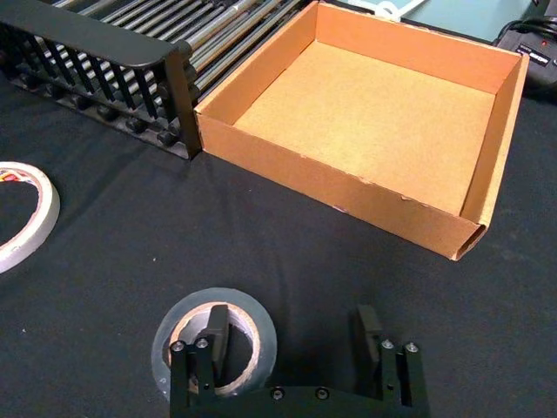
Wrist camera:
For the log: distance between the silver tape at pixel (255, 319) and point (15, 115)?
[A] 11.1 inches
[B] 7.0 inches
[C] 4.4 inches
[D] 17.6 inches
A
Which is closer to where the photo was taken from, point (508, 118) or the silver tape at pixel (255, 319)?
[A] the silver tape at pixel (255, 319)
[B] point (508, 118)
A
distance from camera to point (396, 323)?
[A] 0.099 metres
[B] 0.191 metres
B
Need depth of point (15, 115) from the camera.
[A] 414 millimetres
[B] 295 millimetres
B
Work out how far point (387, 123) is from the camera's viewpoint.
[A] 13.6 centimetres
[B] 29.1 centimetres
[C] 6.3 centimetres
B
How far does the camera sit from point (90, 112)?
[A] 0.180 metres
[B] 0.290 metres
B
